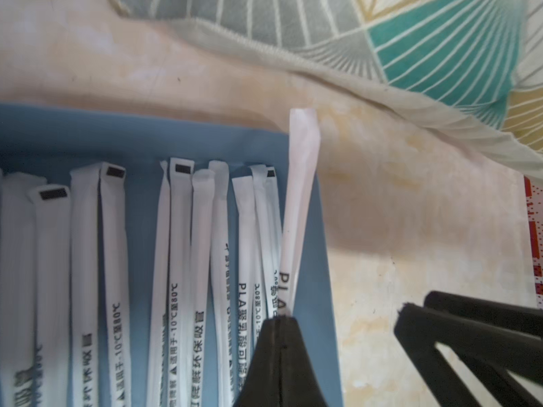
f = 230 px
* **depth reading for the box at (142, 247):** 137 mm
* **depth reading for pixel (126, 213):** 134 mm
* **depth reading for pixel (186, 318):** 140 mm
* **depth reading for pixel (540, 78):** 133 mm
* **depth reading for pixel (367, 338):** 205 mm
